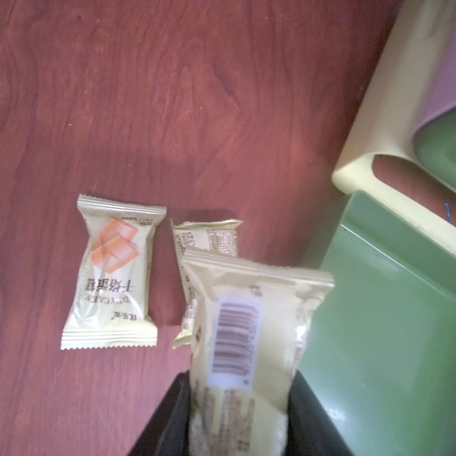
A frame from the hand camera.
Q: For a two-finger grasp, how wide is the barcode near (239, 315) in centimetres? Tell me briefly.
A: Something like 1.2 centimetres.
